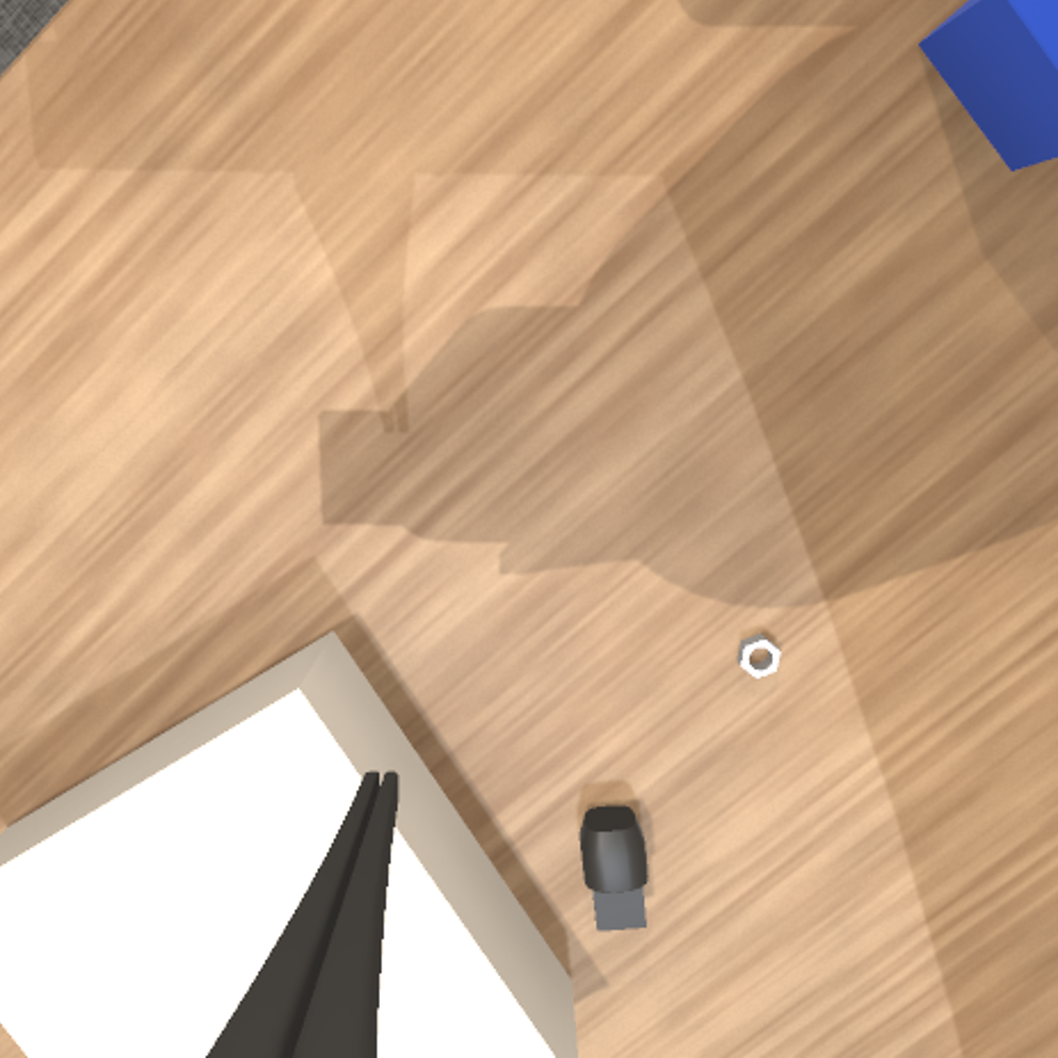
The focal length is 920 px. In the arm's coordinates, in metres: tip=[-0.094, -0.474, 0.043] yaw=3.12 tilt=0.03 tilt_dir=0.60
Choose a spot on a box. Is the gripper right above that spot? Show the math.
Box: at (218, 874)
Where the gripper would land: (432, 613)
Offset right in the picture ≈ -0.048 m
Offset up in the picture ≈ -0.052 m
Picture right, in the arm's axes = (cos(yaw), sin(yaw)) = (cos(3.12), sin(3.12)) = (-1.000, 0.022)
Picture up, in the arm's axes = (-sin(yaw), cos(yaw)) = (-0.022, -1.000)
Move = offset right × picture right + offset up × picture up = -0.048 × (-1.000, 0.022) + (-0.052) × (-0.022, -1.000) = (0.049, 0.051) m
Target = tip + move = (-0.094, -0.474) + (0.049, 0.051) = (-0.045, -0.423) m
Length of the move = √(0.049² + 0.051²) = 0.071 m
Lined up (within 0.02 m)? 0.071 ≥ 0.02, so no
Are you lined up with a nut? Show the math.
Nut: at (766, 663)
Where the gripper would land: (432, 613)
Offset right in the picture ≈ 0.090 m
Offset up in the picture ≈ -0.012 m
Picture right, in the arm's axes = (cos(yaw), sin(yaw)) = (cos(3.12), sin(3.12)) = (-1.000, 0.022)
Picture up, in the arm's axes = (-sin(yaw), cos(yaw)) = (-0.022, -1.000)
Move = offset right × picture right + offset up × picture up = 0.090 × (-1.000, 0.022) + (-0.012) × (-0.022, -1.000) = (-0.090, 0.014) m
Target = tip + move = (-0.094, -0.474) + (-0.090, 0.014) = (-0.184, -0.460) m
Length of the move = √((-0.090)² + 0.014²) = 0.091 m
Lined up (within 0.02 m)? 0.091 ≥ 0.02, so no
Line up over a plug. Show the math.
Plug: at (615, 867)
Where the gripper would land: (432, 613)
Offset right in the picture ≈ 0.050 m
Offset up in the picture ≈ -0.064 m
Picture right, in the arm's axes = (cos(yaw), sin(yaw)) = (cos(3.12), sin(3.12)) = (-1.000, 0.022)
Picture up, in the arm's axes = (-sin(yaw), cos(yaw)) = (-0.022, -1.000)
Move = offset right × picture right + offset up × picture up = 0.050 × (-1.000, 0.022) + (-0.064) × (-0.022, -1.000) = (-0.049, 0.065) m
Target = tip + move = (-0.094, -0.474) + (-0.049, 0.065) = (-0.143, -0.409) m
Length of the move = √((-0.049)² + 0.065²) = 0.081 m
Lined up before moving (within 0.02 m)? 0.081 ≥ 0.02, so no
